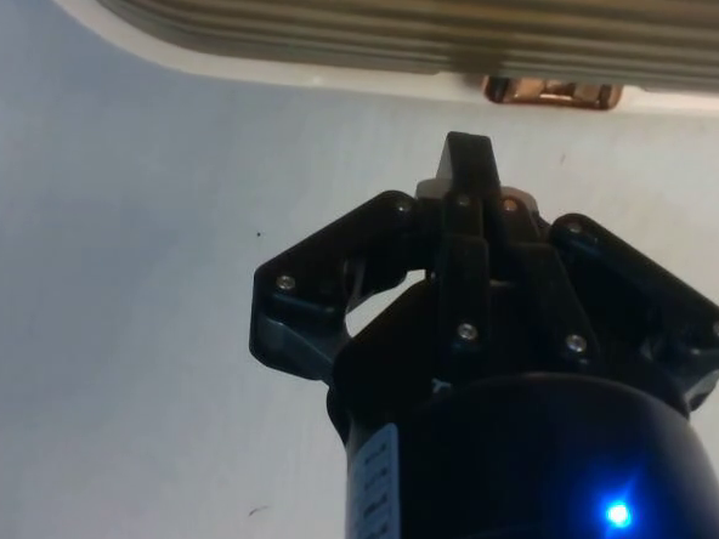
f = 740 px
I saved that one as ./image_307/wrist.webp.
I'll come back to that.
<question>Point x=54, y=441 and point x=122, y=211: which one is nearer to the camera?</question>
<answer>Point x=122, y=211</answer>
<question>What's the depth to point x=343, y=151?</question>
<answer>Approximately 40.8 centimetres</answer>
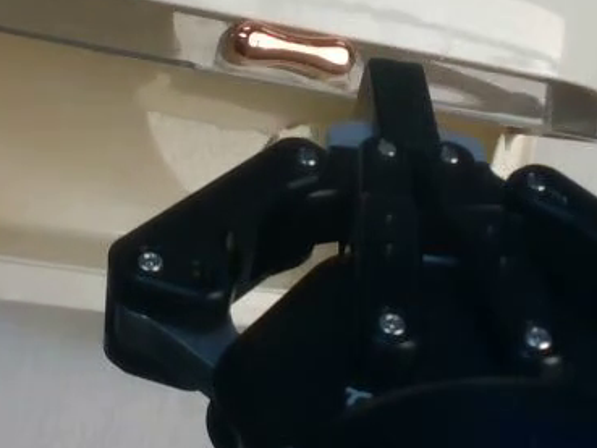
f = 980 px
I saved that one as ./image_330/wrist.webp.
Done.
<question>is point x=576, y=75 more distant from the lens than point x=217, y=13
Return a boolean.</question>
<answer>True</answer>
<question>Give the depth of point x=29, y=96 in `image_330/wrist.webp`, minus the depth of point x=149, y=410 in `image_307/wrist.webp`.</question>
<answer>8.8 centimetres</answer>
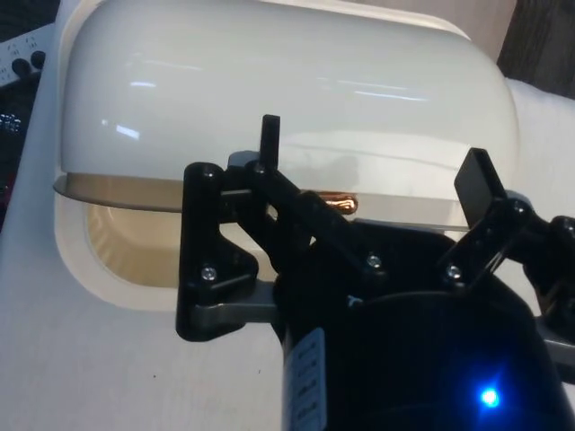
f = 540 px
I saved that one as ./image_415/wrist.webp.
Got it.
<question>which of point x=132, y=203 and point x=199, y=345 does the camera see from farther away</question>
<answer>Point x=199, y=345</answer>
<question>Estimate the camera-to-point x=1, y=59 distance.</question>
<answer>Approximately 125.2 centimetres</answer>
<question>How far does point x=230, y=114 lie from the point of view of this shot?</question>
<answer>Approximately 31.6 centimetres</answer>
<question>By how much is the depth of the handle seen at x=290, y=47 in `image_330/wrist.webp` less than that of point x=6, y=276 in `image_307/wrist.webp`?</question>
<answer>9.7 centimetres</answer>
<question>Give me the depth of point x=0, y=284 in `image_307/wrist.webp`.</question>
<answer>Approximately 43.8 centimetres</answer>
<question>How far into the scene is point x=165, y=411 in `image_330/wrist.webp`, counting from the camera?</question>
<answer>Approximately 61.4 centimetres</answer>
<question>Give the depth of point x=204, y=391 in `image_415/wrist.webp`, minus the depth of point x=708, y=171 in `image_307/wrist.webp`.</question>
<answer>20.3 centimetres</answer>
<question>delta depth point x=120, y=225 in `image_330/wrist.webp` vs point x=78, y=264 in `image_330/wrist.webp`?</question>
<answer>Approximately 14.0 centimetres</answer>
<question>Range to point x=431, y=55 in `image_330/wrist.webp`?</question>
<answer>Approximately 36.0 centimetres</answer>
